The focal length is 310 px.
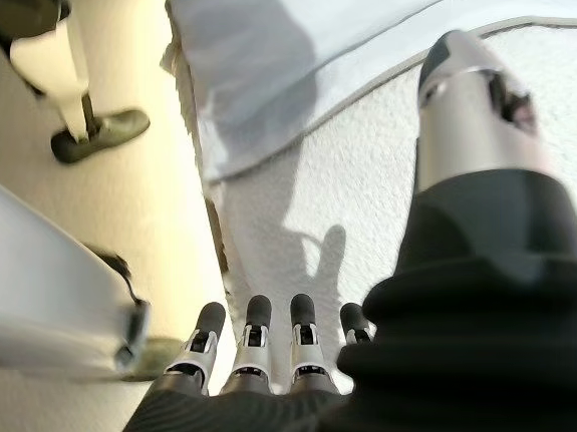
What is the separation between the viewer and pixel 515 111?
0.063 meters

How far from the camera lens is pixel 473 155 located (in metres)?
0.060

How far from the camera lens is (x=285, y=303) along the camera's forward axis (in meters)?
0.292

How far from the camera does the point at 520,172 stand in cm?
5.6

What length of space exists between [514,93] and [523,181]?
2.2 centimetres

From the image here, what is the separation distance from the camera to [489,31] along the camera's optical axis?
0.786ft

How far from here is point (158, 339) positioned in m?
0.519

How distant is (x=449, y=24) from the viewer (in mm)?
253

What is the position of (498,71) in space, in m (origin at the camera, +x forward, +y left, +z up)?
(0.067, -0.044, 0.030)

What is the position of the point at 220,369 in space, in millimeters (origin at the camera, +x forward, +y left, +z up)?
(500, 113, -255)

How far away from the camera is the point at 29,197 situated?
594 millimetres
